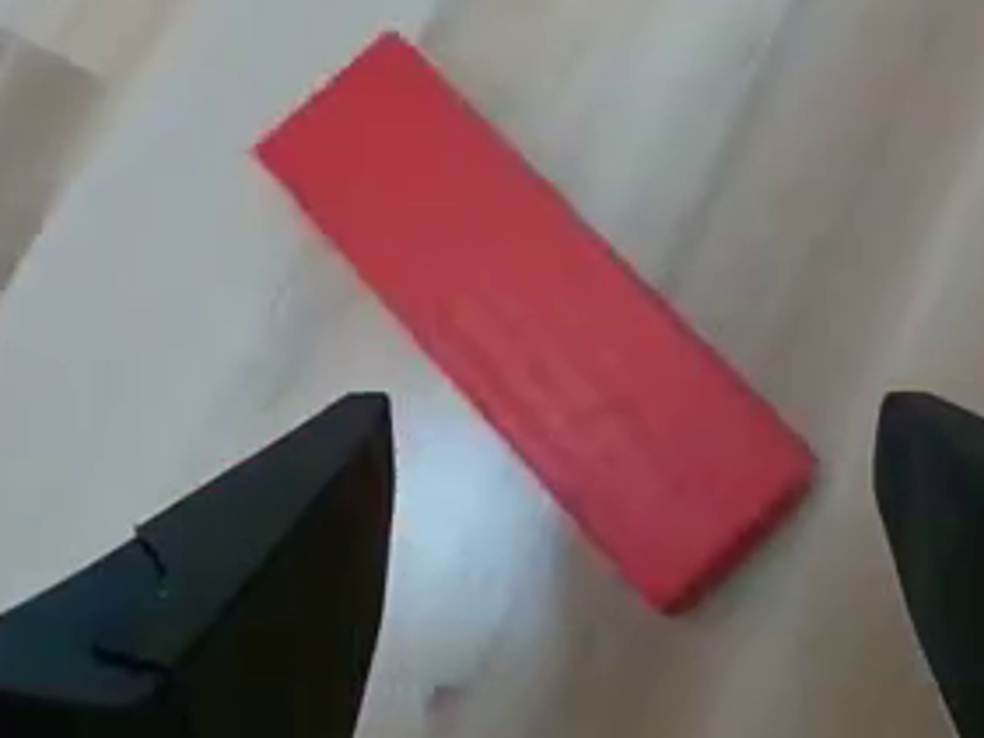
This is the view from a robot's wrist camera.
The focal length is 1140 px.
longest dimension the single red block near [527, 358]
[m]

About 0.092 meters, I think.

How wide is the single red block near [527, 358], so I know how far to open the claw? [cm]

Approximately 2.9 centimeters.

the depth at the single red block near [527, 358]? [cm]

The single red block near [527, 358] sits about 15.7 centimeters away.

